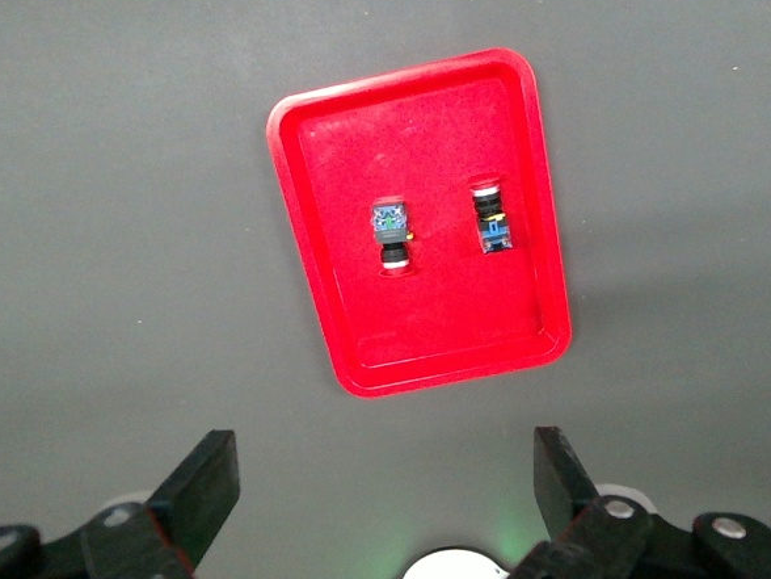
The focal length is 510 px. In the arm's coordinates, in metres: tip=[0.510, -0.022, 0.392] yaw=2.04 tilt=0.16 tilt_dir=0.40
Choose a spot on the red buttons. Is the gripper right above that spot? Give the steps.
Red buttons: pixel (391, 236)
Going straight down, the gripper lands at: (414, 235)
Offset right in the image ~ -0.022 m
Offset up in the image ~ 0.005 m
Image right, in the arm's axes = (cos(yaw), sin(yaw)) = (cos(2.04), sin(2.04)) = (-0.452, 0.892)
Image up, in the arm's axes = (-sin(yaw), cos(yaw)) = (-0.892, -0.452)
Move = offset right * image right + offset up * image up = -0.022 * (-0.452, 0.892) + 0.005 * (-0.892, -0.452) = (0.005, -0.022) m
Target = tip + move = (0.510, -0.022) + (0.005, -0.022) = (0.515, -0.044) m
Length of the move = sqrt(0.005**2 + (-0.022)**2) = 0.023 m
Lined up (within 0.02 m)? 0.023 >= 0.02, so no
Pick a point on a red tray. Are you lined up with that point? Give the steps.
Red tray: pixel (429, 331)
Going straight down, the gripper lands at: (414, 235)
Offset right in the image ~ 0.015 m
Offset up in the image ~ -0.112 m
Image right, in the arm's axes = (cos(yaw), sin(yaw)) = (cos(2.04), sin(2.04)) = (-0.452, 0.892)
Image up, in the arm's axes = (-sin(yaw), cos(yaw)) = (-0.892, -0.452)
Move = offset right * image right + offset up * image up = 0.015 * (-0.452, 0.892) + (-0.112) * (-0.892, -0.452) = (0.093, 0.064) m
Target = tip + move = (0.510, -0.022) + (0.093, 0.064) = (0.603, 0.042) m
Length of the move = sqrt(0.093**2 + 0.064**2) = 0.113 m
Lined up (within 0.02 m)? 0.113 >= 0.02, so no
